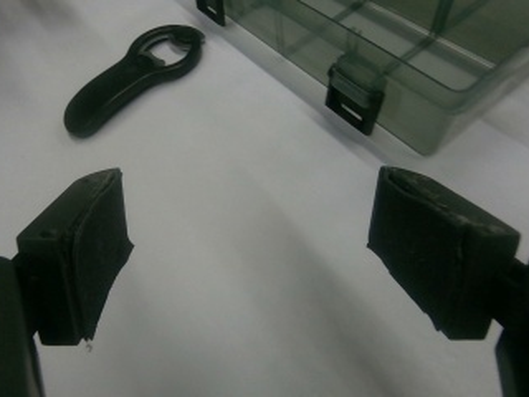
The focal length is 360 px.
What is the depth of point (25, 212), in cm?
18.9
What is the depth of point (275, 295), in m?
0.141
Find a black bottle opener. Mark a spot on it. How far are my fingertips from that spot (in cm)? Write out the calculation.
Where the fingertips would meet: at (251, 219), depth ≈ 11.2 cm
Black bottle opener: at (141, 70), depth ≈ 20.8 cm
Ahead = object depth - fingertip depth = 20.8 - 11.2 = 9.6 cm
Right of the fingertips ≈ -5.6 cm
Down from the fingertips ≈ -8.1 cm
Distance = sqrt(ahead^2 + right^2 + down^2) = sqrt(9.6^2 + (-5.6)^2 + (-8.1)^2) = 13.8 cm
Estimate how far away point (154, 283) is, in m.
0.154
